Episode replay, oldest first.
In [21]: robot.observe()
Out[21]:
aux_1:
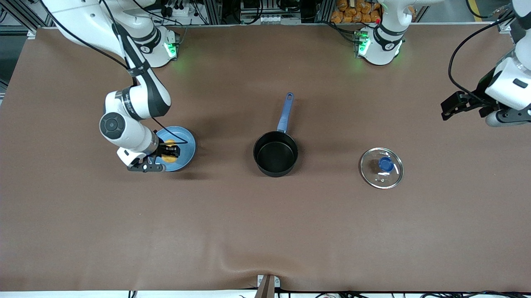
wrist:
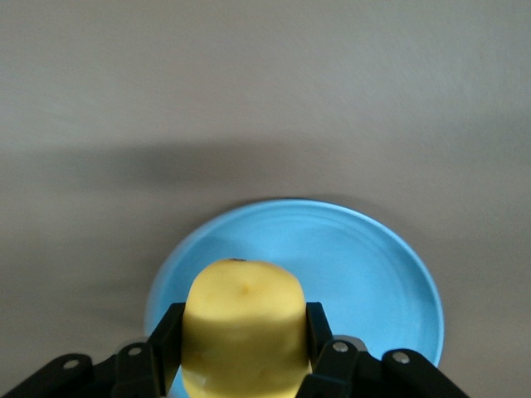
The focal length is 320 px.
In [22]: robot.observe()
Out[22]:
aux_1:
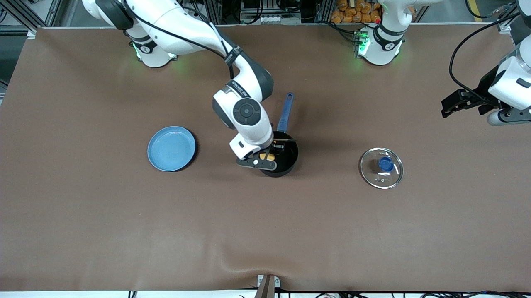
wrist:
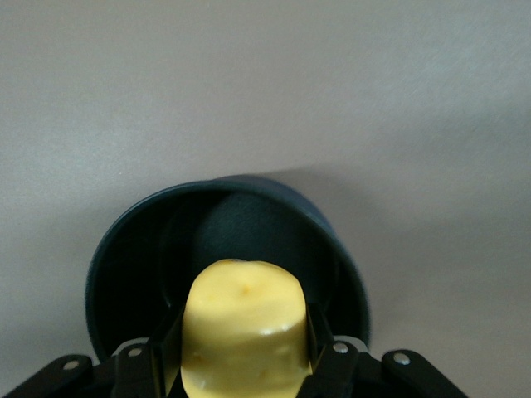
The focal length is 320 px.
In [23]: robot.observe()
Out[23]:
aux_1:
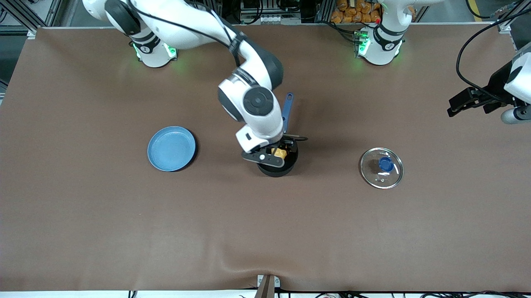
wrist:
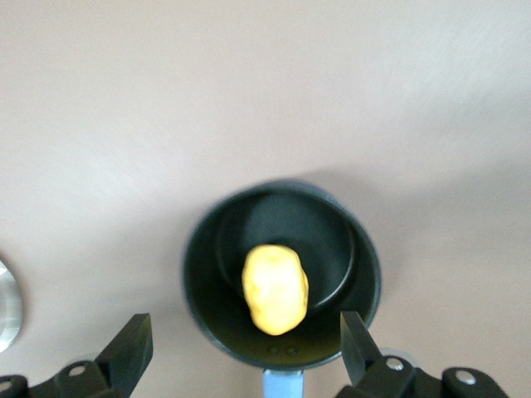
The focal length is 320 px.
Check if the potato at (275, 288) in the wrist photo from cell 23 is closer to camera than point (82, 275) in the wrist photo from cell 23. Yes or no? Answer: yes
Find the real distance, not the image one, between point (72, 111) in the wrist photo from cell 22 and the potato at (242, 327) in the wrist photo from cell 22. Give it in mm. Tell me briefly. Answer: Looks like 234 mm.
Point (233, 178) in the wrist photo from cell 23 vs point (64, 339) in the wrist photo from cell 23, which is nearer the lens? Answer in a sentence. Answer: It looks like point (233, 178) in the wrist photo from cell 23 is nearer.
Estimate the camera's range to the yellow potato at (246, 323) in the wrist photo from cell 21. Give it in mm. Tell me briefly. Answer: About 124 mm from the camera.
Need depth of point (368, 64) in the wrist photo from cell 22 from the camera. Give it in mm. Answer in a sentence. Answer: The camera is 228 mm from point (368, 64) in the wrist photo from cell 22.
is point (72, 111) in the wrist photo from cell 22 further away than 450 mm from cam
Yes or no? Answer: no
